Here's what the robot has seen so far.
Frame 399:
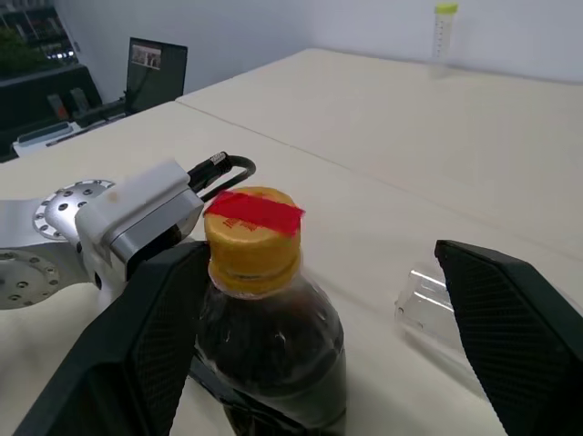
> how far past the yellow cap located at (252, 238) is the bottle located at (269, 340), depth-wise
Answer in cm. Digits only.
2.0
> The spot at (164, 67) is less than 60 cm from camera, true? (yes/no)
No
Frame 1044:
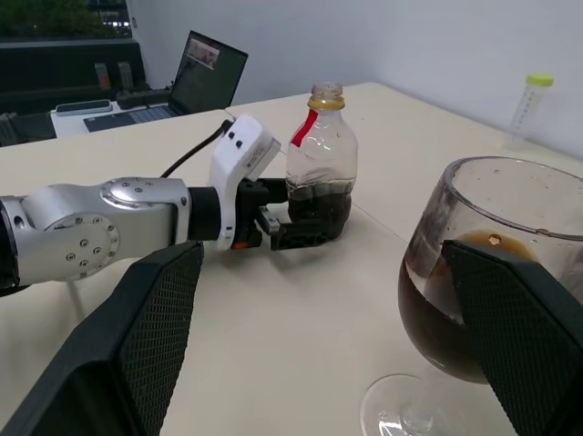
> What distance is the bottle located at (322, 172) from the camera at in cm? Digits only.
31.6
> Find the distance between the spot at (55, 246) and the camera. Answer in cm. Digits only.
22.0
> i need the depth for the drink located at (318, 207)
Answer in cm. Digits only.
33.6
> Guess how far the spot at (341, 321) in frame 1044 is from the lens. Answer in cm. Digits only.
28.7
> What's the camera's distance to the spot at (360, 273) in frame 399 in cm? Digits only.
29.0
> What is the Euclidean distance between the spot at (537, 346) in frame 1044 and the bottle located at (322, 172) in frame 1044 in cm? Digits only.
25.9
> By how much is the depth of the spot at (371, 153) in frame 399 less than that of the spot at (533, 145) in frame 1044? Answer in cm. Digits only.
13.4
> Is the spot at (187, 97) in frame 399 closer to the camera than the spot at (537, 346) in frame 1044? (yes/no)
No
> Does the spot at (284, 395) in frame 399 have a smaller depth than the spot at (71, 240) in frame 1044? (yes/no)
Yes
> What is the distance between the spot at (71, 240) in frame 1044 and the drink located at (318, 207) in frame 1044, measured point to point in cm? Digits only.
20.2
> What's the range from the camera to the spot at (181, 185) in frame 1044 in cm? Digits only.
28.4
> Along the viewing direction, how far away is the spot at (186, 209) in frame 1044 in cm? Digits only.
27.5
